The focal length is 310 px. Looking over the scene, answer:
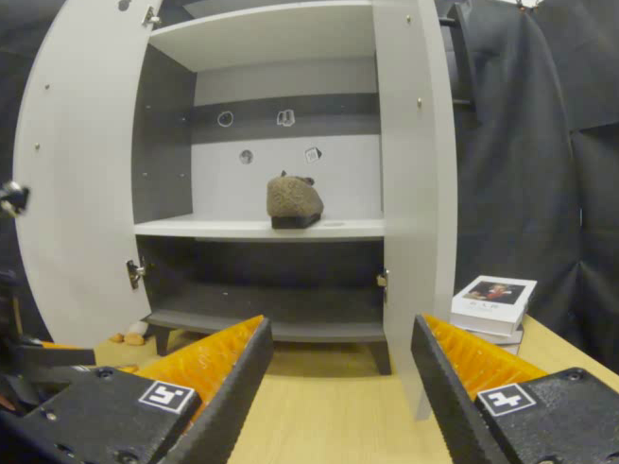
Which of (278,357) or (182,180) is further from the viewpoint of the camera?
(182,180)

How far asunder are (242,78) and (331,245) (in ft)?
1.79

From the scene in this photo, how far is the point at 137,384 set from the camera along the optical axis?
0.249 ft

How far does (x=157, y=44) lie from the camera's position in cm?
47.4

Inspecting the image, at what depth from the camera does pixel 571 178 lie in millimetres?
786

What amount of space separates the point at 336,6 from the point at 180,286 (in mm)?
746

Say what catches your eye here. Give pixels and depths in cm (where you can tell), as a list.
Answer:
- cabinet (266, 129): 71.6 cm
- shelf (241, 230): 46.9 cm
- desk (333, 440)

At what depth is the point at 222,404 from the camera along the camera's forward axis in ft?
0.27

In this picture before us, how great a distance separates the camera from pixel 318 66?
0.66m

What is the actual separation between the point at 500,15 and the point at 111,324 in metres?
1.62

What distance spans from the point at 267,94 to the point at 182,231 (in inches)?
18.02

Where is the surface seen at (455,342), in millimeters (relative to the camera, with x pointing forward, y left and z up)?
(112, -61, -56)

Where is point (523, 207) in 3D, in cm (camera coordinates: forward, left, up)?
(87.7, -75.4, 8.1)

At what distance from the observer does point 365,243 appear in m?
0.69

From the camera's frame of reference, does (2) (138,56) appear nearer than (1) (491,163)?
Yes

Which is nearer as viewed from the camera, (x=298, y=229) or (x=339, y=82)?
(x=298, y=229)

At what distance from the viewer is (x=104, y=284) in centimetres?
41.2

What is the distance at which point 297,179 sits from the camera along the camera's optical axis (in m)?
0.45
